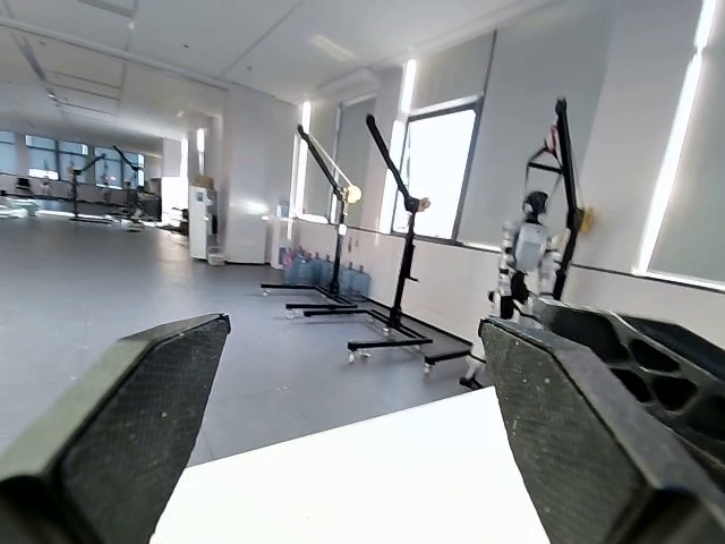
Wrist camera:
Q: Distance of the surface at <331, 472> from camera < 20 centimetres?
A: no
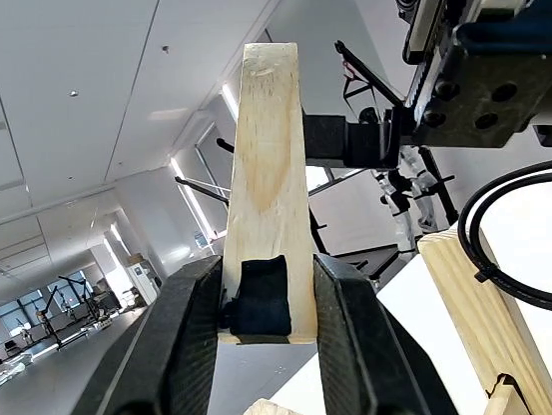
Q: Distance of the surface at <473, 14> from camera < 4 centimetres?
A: no
